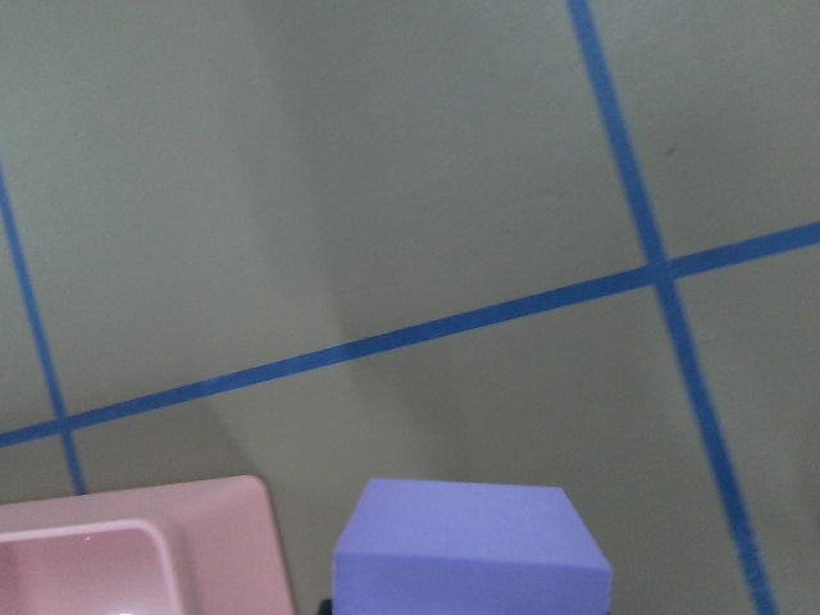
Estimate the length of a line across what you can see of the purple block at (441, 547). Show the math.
Physical size ≈ 5.6 cm
Endpoints: (336, 547), (597, 547)
Apparent size = 597 − 336 = 261 px
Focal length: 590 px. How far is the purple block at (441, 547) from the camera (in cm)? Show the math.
Depth = focal length × physical size ÷ apparent size = 590 × 5.6 ÷ 261 = 12.7 cm
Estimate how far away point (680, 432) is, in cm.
29.1
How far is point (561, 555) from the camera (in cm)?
12.3
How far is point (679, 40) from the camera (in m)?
0.287
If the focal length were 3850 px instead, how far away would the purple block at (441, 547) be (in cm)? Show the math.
Depth = focal length × physical size ÷ apparent size = 3850 × 5.6 ÷ 261 = 82.6 cm
